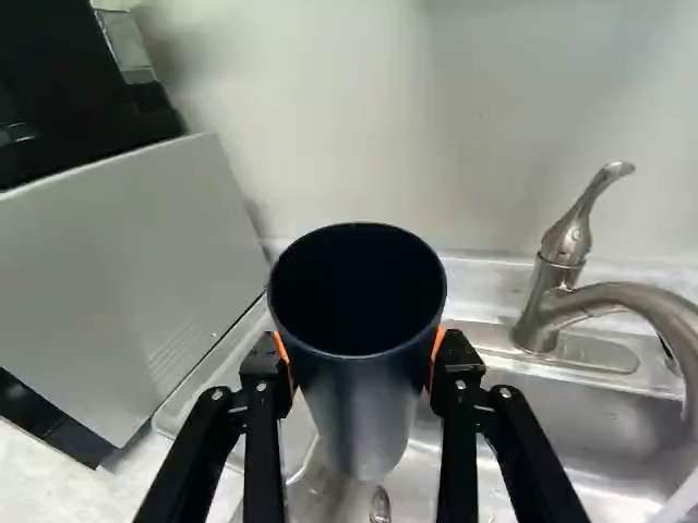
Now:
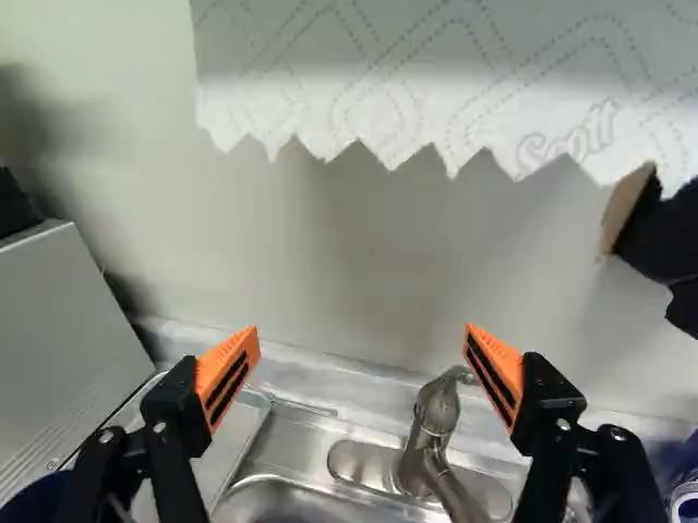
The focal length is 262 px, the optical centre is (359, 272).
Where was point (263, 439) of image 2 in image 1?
hidden
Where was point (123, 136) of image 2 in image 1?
[248, 49]
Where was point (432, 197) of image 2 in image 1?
[549, 36]
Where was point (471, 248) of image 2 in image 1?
[590, 88]
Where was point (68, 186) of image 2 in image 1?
[196, 116]
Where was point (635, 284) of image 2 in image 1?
out of view
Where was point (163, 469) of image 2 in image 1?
on the gripper
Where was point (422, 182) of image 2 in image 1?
[539, 21]
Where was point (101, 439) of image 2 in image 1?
on the gripper
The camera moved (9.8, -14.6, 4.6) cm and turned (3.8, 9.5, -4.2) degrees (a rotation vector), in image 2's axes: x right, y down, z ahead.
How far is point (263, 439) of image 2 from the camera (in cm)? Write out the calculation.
In image 1: hidden, so can't triangulate
Depth ≈ 41.7 cm
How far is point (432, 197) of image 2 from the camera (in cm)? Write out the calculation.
In image 1: (549, 36)
Lens distortion: too large to triangulate
Depth ≈ 28.0 cm
